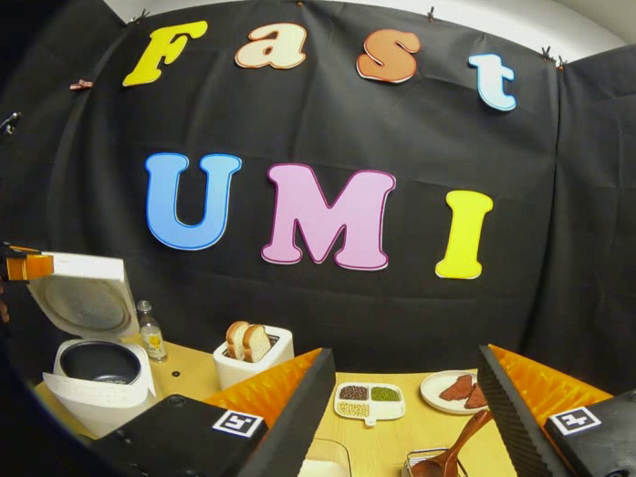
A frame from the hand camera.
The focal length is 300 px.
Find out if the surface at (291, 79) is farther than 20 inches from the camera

Yes

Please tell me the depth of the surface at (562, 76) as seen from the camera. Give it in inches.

28.5 inches

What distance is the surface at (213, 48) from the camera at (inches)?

29.9 inches

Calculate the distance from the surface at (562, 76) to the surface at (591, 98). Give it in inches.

8.9 inches

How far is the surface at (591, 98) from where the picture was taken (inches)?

23.8 inches

